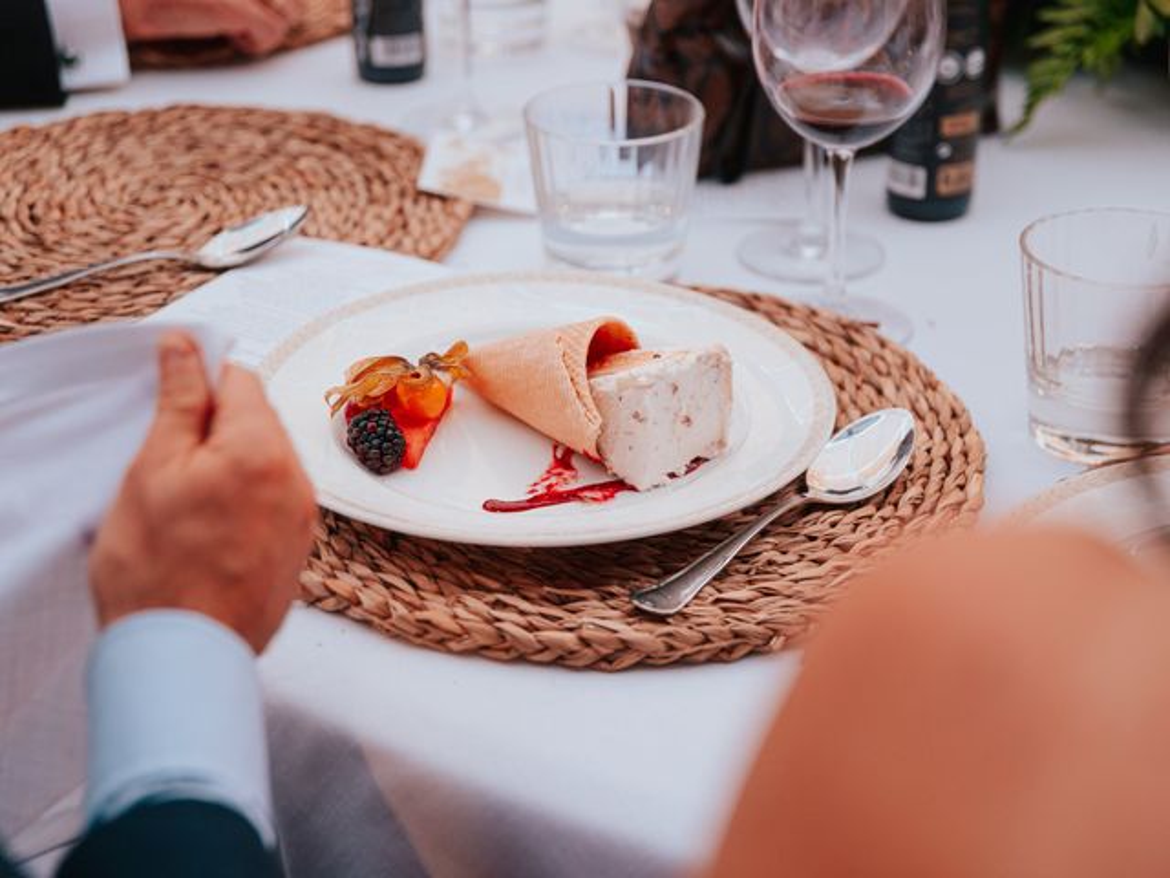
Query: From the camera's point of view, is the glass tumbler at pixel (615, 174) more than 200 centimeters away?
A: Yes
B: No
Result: B
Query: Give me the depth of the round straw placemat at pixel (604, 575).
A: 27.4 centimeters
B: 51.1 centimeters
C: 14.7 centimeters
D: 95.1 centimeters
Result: D
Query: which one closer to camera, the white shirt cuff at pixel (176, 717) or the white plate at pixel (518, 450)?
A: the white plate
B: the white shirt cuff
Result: B
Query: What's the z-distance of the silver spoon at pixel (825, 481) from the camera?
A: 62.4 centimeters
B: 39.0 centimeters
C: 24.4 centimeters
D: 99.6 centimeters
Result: D
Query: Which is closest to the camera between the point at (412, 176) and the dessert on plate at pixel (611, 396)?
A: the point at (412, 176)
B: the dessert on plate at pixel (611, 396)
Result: B
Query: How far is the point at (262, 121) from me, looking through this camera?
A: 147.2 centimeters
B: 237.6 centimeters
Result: A
